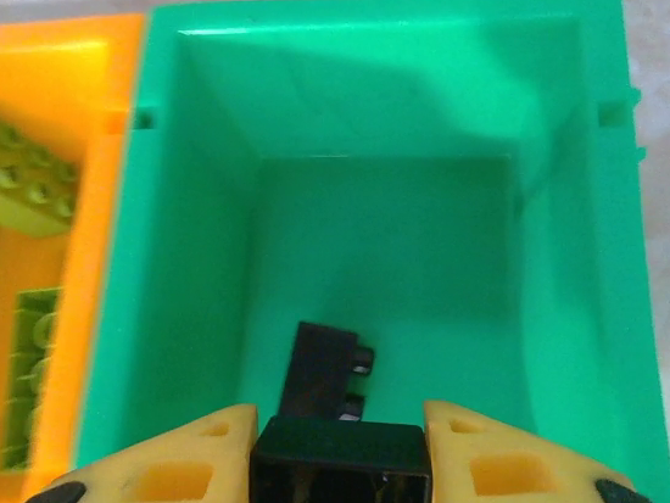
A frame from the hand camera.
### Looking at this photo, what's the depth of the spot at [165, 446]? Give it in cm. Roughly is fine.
7

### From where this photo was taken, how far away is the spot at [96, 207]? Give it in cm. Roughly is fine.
12

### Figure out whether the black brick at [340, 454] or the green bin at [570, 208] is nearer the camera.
black brick

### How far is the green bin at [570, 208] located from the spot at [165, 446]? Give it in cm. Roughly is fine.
10

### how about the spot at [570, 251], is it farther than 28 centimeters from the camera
nope

